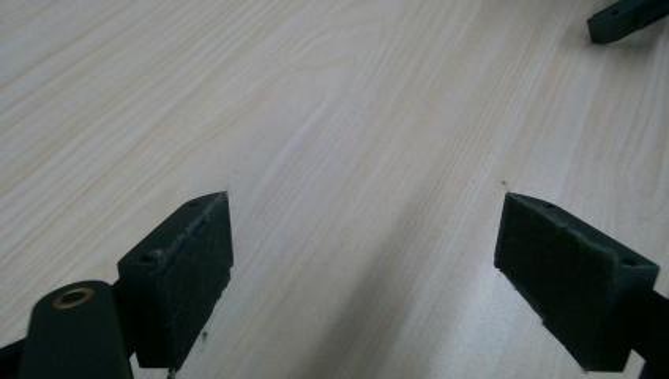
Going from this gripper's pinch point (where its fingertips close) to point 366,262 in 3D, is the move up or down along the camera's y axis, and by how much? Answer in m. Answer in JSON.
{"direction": "down", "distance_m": 0.023}

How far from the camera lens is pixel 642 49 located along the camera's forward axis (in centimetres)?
20.6

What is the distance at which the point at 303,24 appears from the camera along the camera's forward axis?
203 millimetres

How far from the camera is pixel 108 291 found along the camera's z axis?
0.205 ft

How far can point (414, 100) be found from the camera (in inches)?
7.18

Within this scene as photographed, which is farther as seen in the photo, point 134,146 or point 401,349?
point 134,146

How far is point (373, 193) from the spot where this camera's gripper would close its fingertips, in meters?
0.05

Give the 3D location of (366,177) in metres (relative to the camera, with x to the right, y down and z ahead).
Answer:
(0.015, -0.006, 0.162)

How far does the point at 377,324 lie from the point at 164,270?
94 millimetres

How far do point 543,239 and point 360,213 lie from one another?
3.30 inches

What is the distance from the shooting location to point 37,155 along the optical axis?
159mm

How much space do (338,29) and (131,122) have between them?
0.12 meters

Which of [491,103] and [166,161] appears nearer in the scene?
[166,161]

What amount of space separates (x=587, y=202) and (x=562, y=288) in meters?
0.11

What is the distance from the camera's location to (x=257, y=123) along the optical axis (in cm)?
17.2

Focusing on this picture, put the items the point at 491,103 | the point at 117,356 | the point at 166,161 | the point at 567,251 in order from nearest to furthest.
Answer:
the point at 117,356 → the point at 567,251 → the point at 166,161 → the point at 491,103

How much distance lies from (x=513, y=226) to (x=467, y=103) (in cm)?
11.3

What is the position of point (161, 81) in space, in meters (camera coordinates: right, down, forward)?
(-0.092, -0.057, 0.180)

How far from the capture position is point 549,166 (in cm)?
16.9

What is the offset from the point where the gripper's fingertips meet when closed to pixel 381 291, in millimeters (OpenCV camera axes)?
(9, 34, 27)

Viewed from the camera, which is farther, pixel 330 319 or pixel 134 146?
pixel 134 146

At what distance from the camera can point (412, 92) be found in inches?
7.27

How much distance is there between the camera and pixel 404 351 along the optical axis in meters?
0.13

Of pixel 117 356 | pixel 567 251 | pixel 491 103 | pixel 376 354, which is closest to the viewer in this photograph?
pixel 117 356

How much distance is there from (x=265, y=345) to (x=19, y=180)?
0.13 meters

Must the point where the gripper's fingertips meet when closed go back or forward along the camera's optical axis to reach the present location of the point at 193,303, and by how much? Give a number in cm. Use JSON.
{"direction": "back", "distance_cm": 3.9}

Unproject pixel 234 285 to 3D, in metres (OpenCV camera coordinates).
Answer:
(-0.041, 0.039, 0.139)
